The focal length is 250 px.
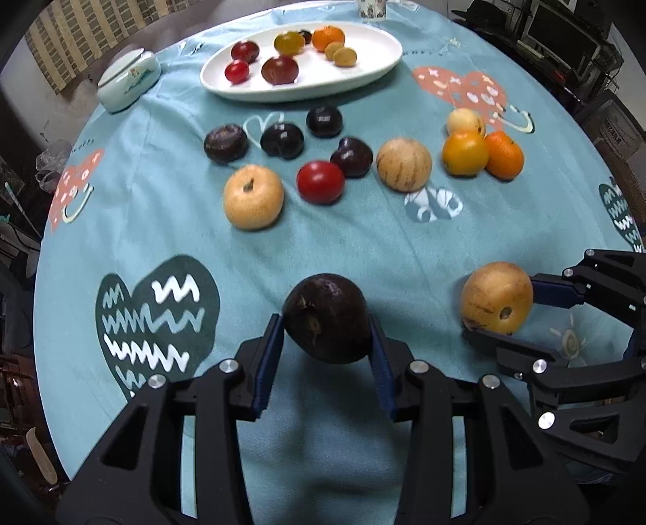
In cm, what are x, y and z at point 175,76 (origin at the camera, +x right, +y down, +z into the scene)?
(-25.5, -31.1, 28.8)

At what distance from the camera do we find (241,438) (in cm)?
11.7

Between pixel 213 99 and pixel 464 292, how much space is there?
1.053ft

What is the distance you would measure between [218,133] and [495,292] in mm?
237

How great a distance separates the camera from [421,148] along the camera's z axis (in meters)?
0.154

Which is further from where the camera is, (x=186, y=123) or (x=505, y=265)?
(x=186, y=123)

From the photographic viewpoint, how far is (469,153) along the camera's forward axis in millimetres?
154

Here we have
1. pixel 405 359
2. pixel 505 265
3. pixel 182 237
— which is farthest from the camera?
pixel 182 237

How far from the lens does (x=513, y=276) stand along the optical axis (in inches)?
4.05

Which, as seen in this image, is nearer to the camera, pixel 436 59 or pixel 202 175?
pixel 202 175

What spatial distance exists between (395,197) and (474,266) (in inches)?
3.02

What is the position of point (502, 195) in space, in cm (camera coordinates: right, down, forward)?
(15.7, -5.3, 17.0)

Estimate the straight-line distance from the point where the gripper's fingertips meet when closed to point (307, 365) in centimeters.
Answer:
3.1

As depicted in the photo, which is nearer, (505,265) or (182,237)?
(505,265)

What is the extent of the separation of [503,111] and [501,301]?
272 mm

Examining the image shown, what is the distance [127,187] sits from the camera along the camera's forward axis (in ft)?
0.653

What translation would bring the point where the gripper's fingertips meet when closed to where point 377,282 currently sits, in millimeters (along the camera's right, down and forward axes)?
(34, -18, 20)

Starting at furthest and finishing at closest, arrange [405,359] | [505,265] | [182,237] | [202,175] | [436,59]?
[436,59], [202,175], [182,237], [505,265], [405,359]

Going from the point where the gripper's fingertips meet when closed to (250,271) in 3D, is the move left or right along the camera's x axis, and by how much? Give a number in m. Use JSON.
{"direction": "left", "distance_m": 0.047}

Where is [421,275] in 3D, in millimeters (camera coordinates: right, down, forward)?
(63, 12, 151)

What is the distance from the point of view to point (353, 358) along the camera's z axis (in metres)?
0.108

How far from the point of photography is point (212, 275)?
0.160 meters

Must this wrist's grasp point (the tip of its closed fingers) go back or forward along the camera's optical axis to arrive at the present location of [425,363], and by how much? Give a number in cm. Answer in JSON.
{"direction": "back", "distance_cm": 5.4}

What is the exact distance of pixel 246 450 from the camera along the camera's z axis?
0.114 m

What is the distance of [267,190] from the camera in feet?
0.509

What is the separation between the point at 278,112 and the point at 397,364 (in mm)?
233

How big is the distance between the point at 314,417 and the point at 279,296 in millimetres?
78
